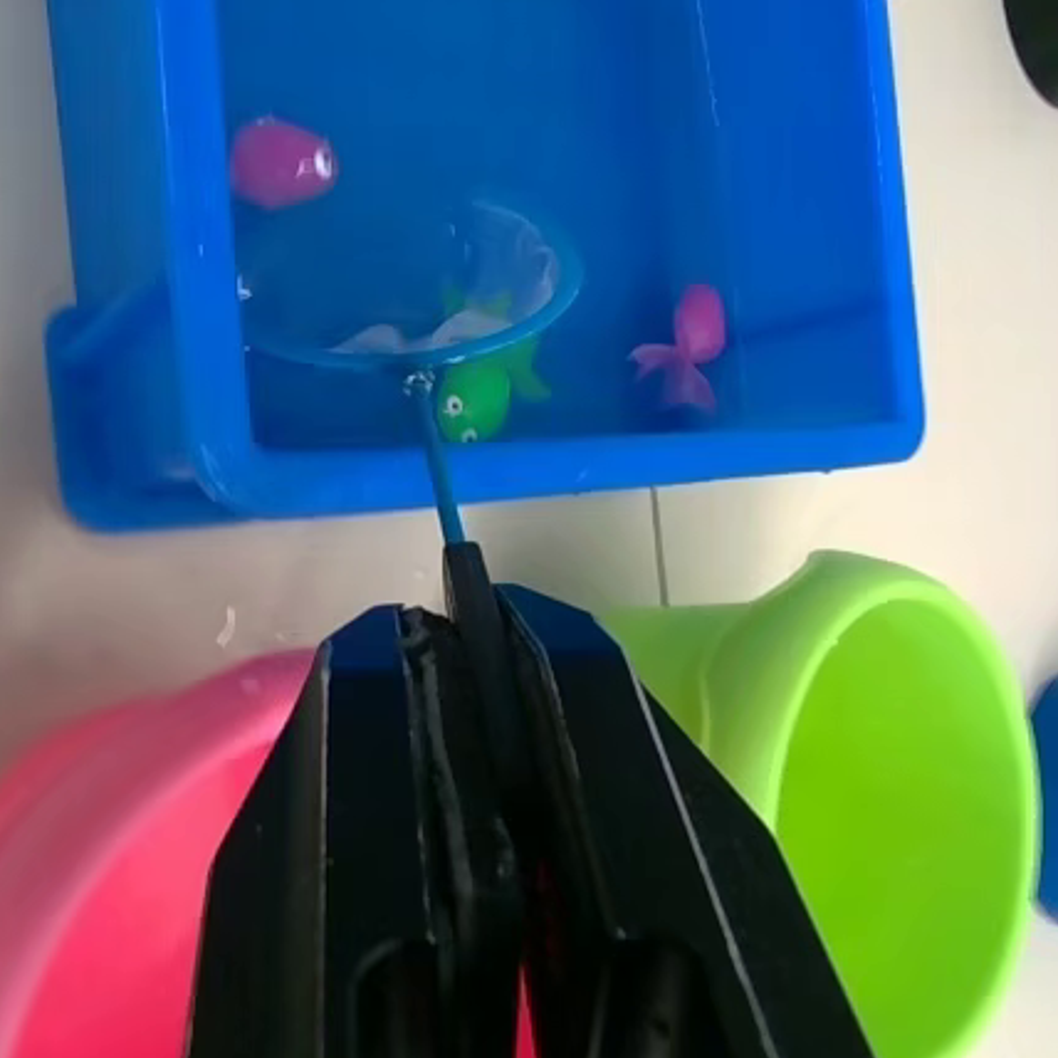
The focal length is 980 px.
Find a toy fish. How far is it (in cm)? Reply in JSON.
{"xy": [280, 164], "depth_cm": 20.8}
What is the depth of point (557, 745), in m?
0.067
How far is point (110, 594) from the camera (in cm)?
21.1
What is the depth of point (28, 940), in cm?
14.4
